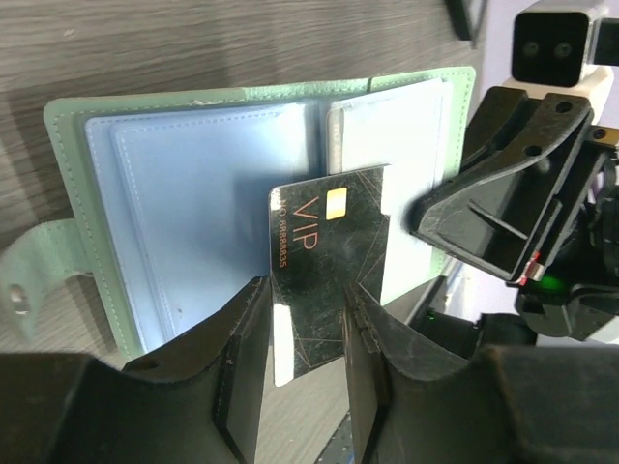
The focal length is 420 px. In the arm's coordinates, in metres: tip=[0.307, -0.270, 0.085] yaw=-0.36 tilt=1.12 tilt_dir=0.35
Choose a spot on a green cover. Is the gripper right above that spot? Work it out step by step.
Green cover: pixel (30, 271)
Going straight down, the gripper lands at: (302, 284)
Error right in the picture ≈ -0.057 m
Error up in the picture ≈ 0.010 m
Picture right, in the arm's axes = (cos(yaw), sin(yaw)) = (cos(-0.36), sin(-0.36)) = (0.936, -0.352)
Picture up, in the arm's axes = (-sin(yaw), cos(yaw)) = (0.352, 0.936)
Move = error right · picture right + error up · picture up = -0.057 · (0.936, -0.352) + 0.010 · (0.352, 0.936) = (-0.050, 0.029) m
Target = tip + move = (0.307, -0.270) + (-0.050, 0.029) = (0.257, -0.241) m
Length of the move = √((-0.050)² + 0.029²) = 0.058 m
Lined up (within 0.02 m)? 0.058 ≥ 0.02, so no
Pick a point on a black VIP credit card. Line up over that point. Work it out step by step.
Black VIP credit card: pixel (327, 219)
Going straight down, the gripper lands at: (302, 284)
Error right in the picture ≈ 0.006 m
Error up in the picture ≈ 0.024 m
Picture right, in the arm's axes = (cos(yaw), sin(yaw)) = (cos(-0.36), sin(-0.36)) = (0.936, -0.352)
Picture up, in the arm's axes = (-sin(yaw), cos(yaw)) = (0.352, 0.936)
Move = error right · picture right + error up · picture up = 0.006 · (0.936, -0.352) + 0.024 · (0.352, 0.936) = (0.014, 0.020) m
Target = tip + move = (0.307, -0.270) + (0.014, 0.020) = (0.321, -0.250) m
Length of the move = √(0.014² + 0.020²) = 0.024 m
Already lined up (within 0.02 m)? 0.024 ≥ 0.02, so no
